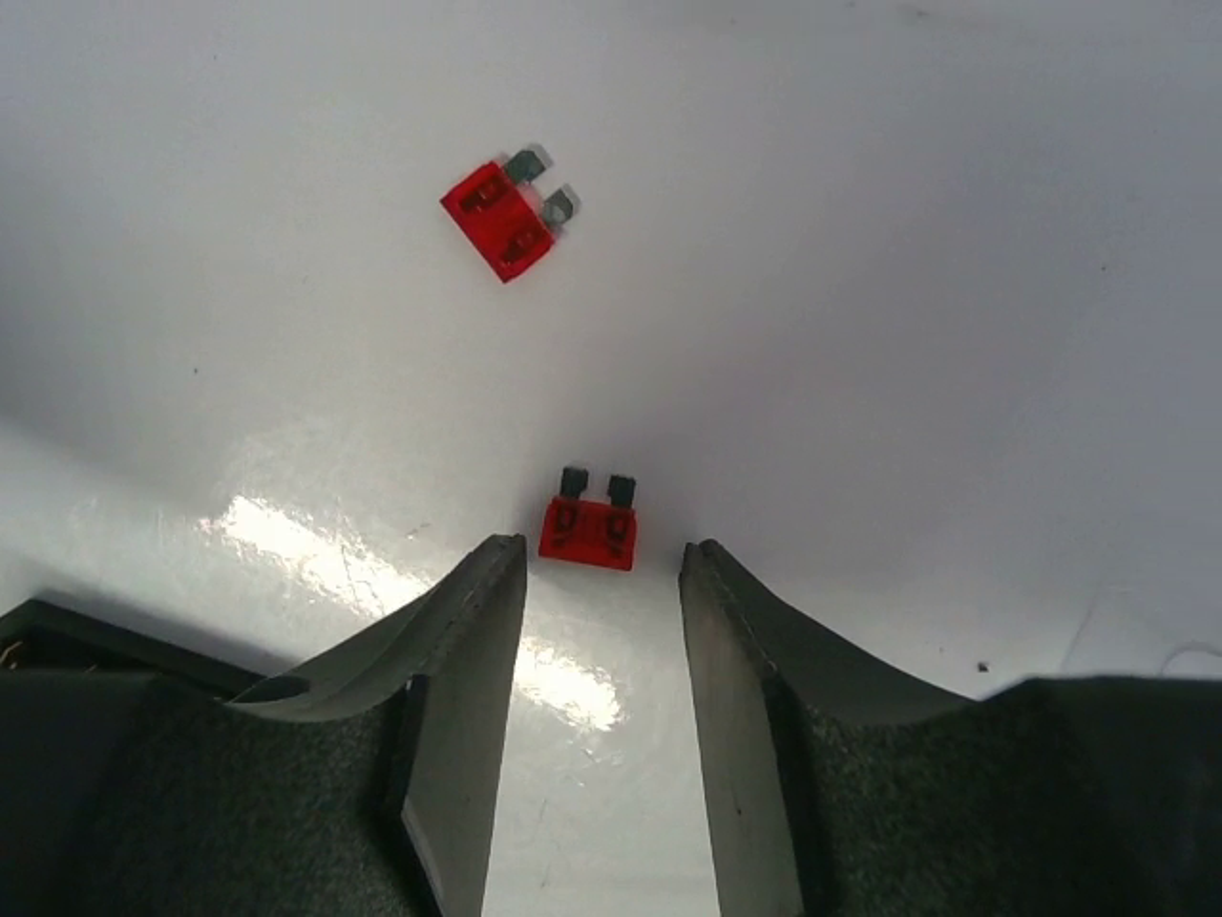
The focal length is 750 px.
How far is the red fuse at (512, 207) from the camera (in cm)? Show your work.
Real size: about 1.9 cm
Opposite edges: (480, 166), (546, 250)
Size in the image = sqrt((546 - 480)^2 + (250 - 166)^2) = 107 px
Depth = focal length * real size / size in the image = 750 * 1.9 / 107 = 13.3 cm
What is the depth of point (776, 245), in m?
0.14
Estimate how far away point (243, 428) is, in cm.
15.1
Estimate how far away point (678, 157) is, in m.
0.13
